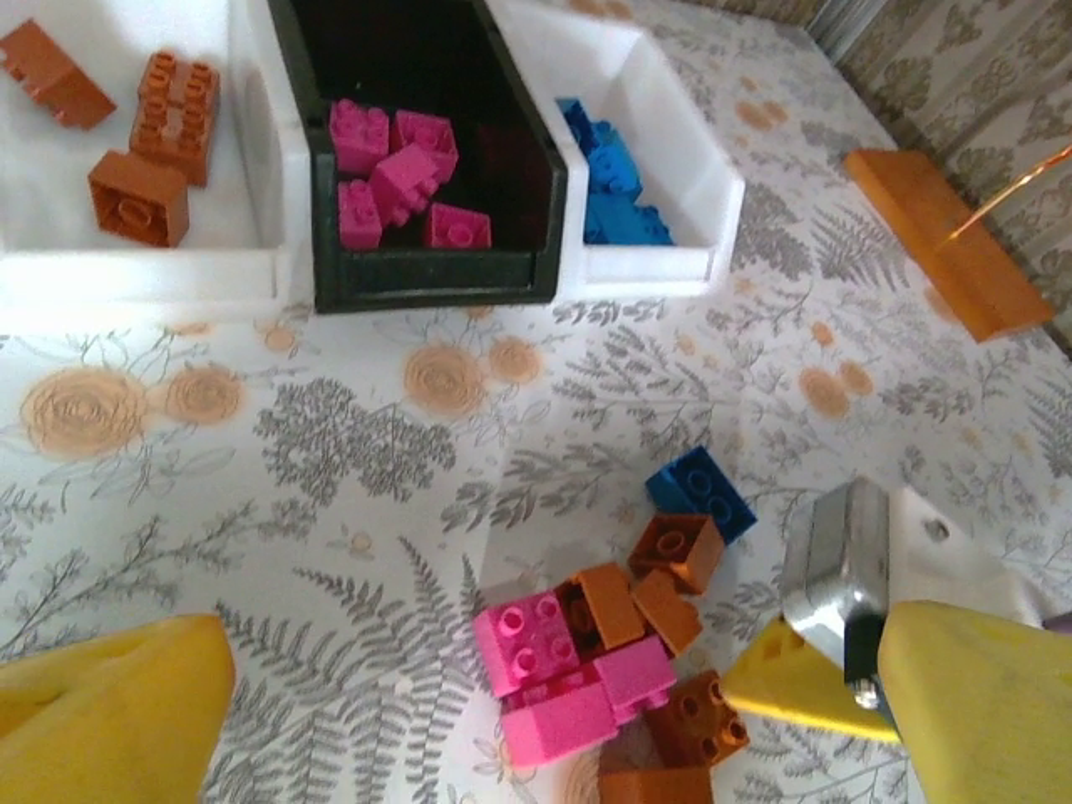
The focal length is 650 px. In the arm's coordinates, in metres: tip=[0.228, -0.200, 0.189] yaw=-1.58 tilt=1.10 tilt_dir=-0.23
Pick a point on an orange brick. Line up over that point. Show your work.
Orange brick: at (672, 615)
Spot straight below the gripper: (354, 764)
Error right in the picture ≈ 0.115 m
Error up in the picture ≈ 0.056 m
Picture right, in the arm's axes = (cos(yaw), sin(yaw)) = (cos(-1.58), sin(-1.58)) = (-0.009, -1.000)
Picture up, in the arm's axes = (-sin(yaw), cos(yaw)) = (1.000, -0.009)
Move = error right × picture right + error up × picture up = 0.115 × (-0.009, -1.000) + 0.056 × (1.000, -0.009) = (0.055, -0.116) m
Target = tip + move = (0.228, -0.200) + (0.055, -0.116) = (0.283, -0.316) m
Distance to move = √(0.055² + (-0.116)²) = 0.128 m
Already lined up (within 0.02 m)? 0.128 ≥ 0.02, so no
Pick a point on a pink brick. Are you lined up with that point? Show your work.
Pink brick: at (523, 635)
Spot straight below the gripper: (354, 764)
Error right in the picture ≈ 0.055 m
Error up in the picture ≈ 0.045 m
Picture right, in the arm's axes = (cos(yaw), sin(yaw)) = (cos(-1.58), sin(-1.58)) = (-0.009, -1.000)
Picture up, in the arm's axes = (-sin(yaw), cos(yaw)) = (1.000, -0.009)
Move = error right × picture right + error up × picture up = 0.055 × (-0.009, -1.000) + 0.045 × (1.000, -0.009) = (0.045, -0.055) m
Target = tip + move = (0.228, -0.200) + (0.045, -0.055) = (0.273, -0.255) m
Distance to move = √(0.045² + (-0.055)²) = 0.071 m
Lined up (within 0.02 m)? 0.071 ≥ 0.02, so no
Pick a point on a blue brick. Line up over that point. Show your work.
Blue brick: at (690, 484)
Spot straight below the gripper: (354, 764)
Error right in the picture ≈ 0.144 m
Error up in the picture ≈ 0.128 m
Picture right, in the arm's axes = (cos(yaw), sin(yaw)) = (cos(-1.58), sin(-1.58)) = (-0.009, -1.000)
Picture up, in the arm's axes = (-sin(yaw), cos(yaw)) = (1.000, -0.009)
Move = error right × picture right + error up × picture up = 0.144 × (-0.009, -1.000) + 0.128 × (1.000, -0.009) = (0.127, -0.145) m
Target = tip + move = (0.228, -0.200) + (0.127, -0.145) = (0.355, -0.345) m
Distance to move = √(0.127² + (-0.145)²) = 0.193 m
Already lined up (within 0.02 m)? 0.193 ≥ 0.02, so no
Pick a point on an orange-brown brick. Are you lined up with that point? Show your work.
Orange-brown brick: at (679, 543)
Spot straight below the gripper: (354, 764)
Error right in the picture ≈ 0.130 m
Error up in the picture ≈ 0.093 m
Picture right, in the arm's axes = (cos(yaw), sin(yaw)) = (cos(-1.58), sin(-1.58)) = (-0.009, -1.000)
Picture up, in the arm's axes = (-sin(yaw), cos(yaw)) = (1.000, -0.009)
Move = error right × picture right + error up × picture up = 0.130 × (-0.009, -1.000) + 0.093 × (1.000, -0.009) = (0.092, -0.131) m
Target = tip + move = (0.228, -0.200) + (0.092, -0.131) = (0.320, -0.331) m
Distance to move = √(0.092² + (-0.131)²) = 0.160 m
Lined up (within 0.02 m)? 0.160 ≥ 0.02, so no
